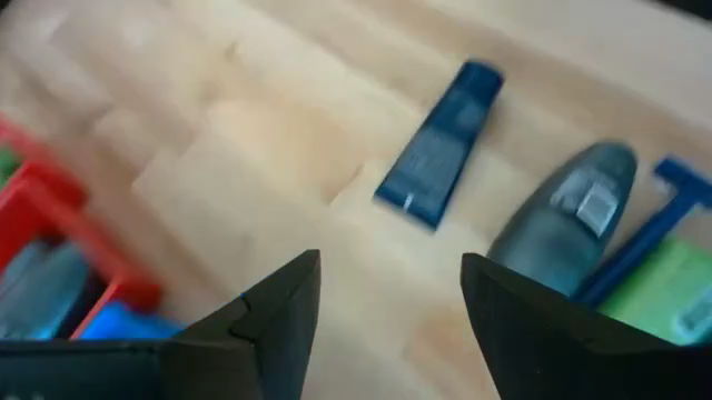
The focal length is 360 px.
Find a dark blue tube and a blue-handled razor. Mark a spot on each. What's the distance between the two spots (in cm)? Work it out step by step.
Dark blue tube: at (438, 156), depth ≈ 22.7 cm
Blue-handled razor: at (668, 206), depth ≈ 20.7 cm
Offset in the image plane ≈ 13.3 cm
Depth offset = 22.7 - 20.7 = 2.0 cm
Total distance = sqrt(offset in the image plane^2 + depth offset^2) = sqrt(13.3^2 + 2.0^2) = 13.4 cm
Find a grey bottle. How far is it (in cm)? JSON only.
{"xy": [567, 222], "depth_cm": 19.0}
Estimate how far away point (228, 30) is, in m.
0.330
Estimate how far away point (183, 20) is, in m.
0.346
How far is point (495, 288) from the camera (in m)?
0.085
